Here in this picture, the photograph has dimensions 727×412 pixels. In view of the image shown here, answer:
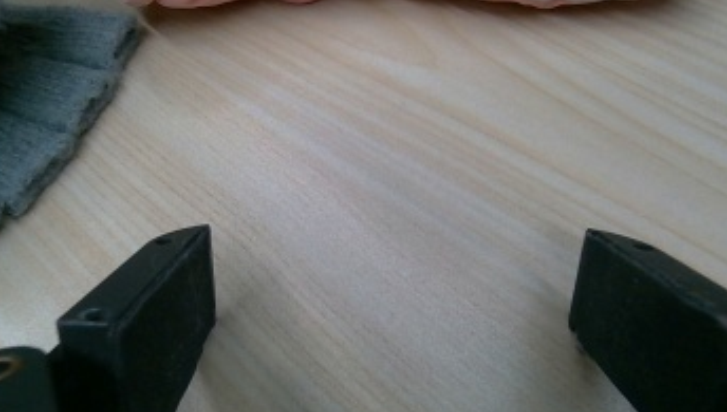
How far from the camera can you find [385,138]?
0.426 feet

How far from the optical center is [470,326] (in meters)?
0.10

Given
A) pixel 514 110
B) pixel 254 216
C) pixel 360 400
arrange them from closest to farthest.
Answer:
pixel 360 400 → pixel 254 216 → pixel 514 110

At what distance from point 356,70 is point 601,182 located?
0.253ft

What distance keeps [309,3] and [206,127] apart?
6.1 cm

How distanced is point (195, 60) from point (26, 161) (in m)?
0.06

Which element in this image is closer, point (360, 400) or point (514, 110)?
point (360, 400)

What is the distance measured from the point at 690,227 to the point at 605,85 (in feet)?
0.16

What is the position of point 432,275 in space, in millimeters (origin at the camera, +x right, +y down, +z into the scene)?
(16, 17, 110)

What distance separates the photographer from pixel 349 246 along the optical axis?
11.3cm

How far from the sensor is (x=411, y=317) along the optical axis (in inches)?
4.12

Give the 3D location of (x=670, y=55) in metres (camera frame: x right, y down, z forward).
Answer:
(0.098, -0.048, 0.150)

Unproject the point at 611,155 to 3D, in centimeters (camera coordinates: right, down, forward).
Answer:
(6.9, -1.4, 13.0)

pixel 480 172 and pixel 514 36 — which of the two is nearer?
pixel 480 172

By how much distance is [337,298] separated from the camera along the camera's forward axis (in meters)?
0.11

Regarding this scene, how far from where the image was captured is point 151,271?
0.07m

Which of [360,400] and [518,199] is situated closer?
[360,400]

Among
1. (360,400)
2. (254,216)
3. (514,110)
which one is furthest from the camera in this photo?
(514,110)

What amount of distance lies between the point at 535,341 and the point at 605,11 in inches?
4.73

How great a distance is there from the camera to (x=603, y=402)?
0.317 feet

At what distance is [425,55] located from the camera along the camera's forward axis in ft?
0.48

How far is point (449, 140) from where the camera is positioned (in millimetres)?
130

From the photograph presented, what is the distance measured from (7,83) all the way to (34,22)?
0.03m
